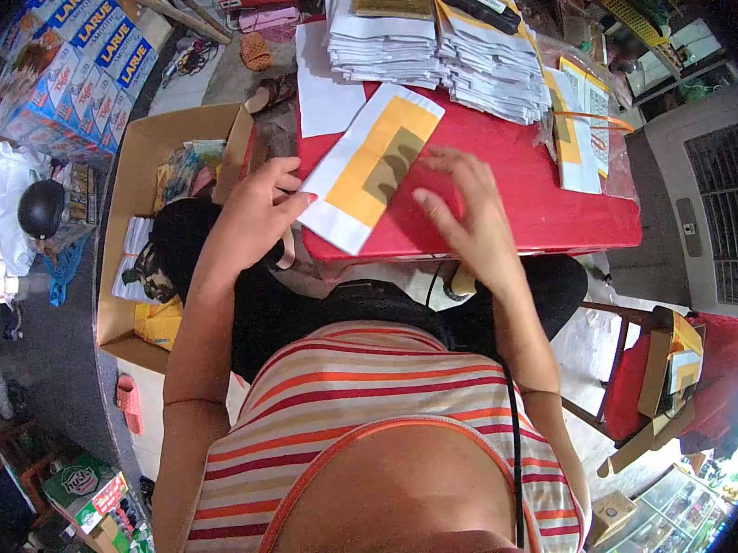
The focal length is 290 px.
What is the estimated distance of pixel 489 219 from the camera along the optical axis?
23.4cm

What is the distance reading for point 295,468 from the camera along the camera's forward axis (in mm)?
140

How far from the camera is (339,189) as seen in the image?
30.7 cm

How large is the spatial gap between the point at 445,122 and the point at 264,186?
0.253 metres

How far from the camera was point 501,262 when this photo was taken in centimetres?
24.2

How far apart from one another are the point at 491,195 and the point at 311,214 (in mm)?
183

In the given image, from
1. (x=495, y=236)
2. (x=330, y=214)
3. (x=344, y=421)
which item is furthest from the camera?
(x=330, y=214)

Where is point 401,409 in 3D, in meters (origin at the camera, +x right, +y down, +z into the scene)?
(0.024, 0.094, 0.186)

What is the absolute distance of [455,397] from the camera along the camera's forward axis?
200 mm

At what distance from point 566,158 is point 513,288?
0.891ft

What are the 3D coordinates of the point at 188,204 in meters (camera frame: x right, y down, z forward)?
(-0.583, -0.242, 0.771)

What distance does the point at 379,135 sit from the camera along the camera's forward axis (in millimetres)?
322

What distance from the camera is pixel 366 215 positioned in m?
0.314

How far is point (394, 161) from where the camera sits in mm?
326

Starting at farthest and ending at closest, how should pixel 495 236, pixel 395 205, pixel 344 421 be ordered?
1. pixel 395 205
2. pixel 495 236
3. pixel 344 421

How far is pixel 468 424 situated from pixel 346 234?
224mm

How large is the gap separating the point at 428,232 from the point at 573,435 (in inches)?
48.45

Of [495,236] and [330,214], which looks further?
[330,214]

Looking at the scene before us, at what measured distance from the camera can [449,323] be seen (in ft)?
1.585

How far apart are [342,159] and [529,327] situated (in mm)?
283

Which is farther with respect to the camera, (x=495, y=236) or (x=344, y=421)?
(x=495, y=236)

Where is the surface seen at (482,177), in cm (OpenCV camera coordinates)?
(10.8, -9.4, 24.4)
